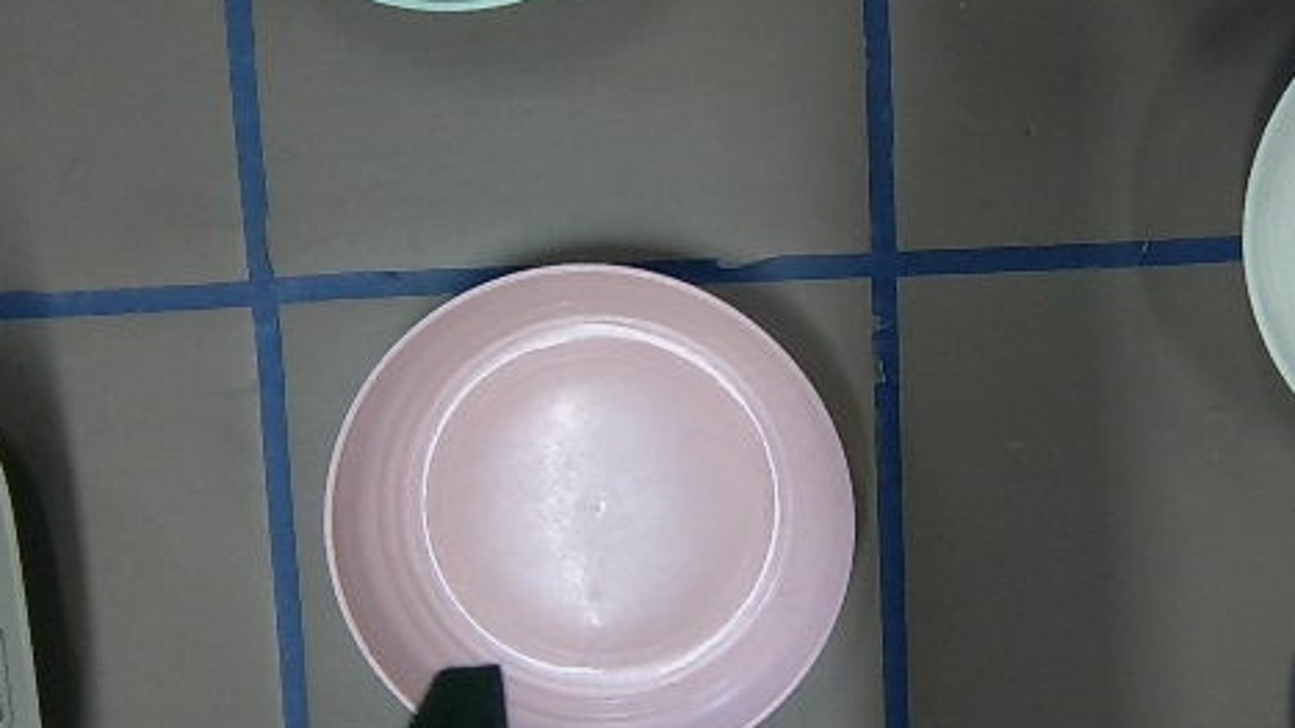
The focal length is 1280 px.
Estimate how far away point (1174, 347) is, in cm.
50.8
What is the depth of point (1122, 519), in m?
0.515
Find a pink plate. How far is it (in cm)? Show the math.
Position in the image: (590, 485)
Endpoints: (359, 391), (823, 645)
Size in pixels = sqrt((823 - 359)^2 + (645 - 391)^2) = 529 px
Physical size ≈ 20.5 cm
Distance from the camera = focal length * physical size / size in pixels = 1280 * 20.5 / 529 = 49.6 cm
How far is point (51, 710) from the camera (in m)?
0.521
